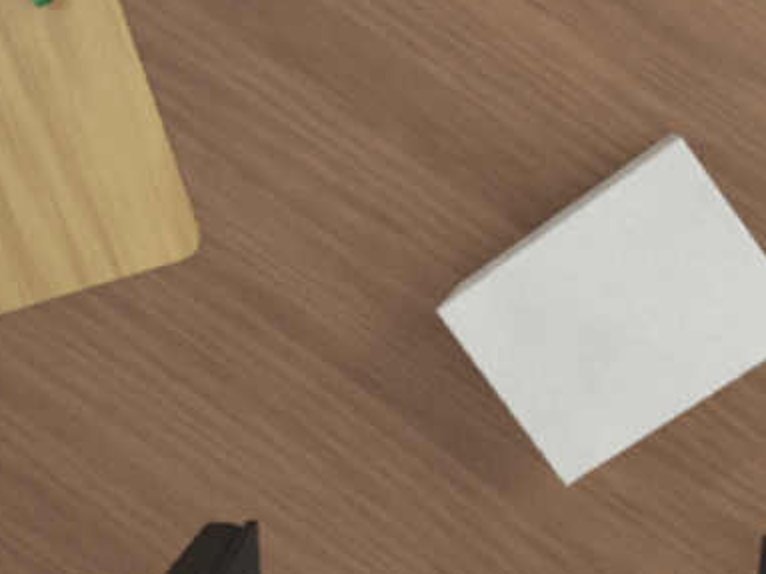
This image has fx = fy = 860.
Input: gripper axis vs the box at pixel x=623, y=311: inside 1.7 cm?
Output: no
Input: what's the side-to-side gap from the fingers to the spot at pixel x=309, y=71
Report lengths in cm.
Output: 7.6 cm left.
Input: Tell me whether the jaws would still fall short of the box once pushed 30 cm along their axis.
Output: no
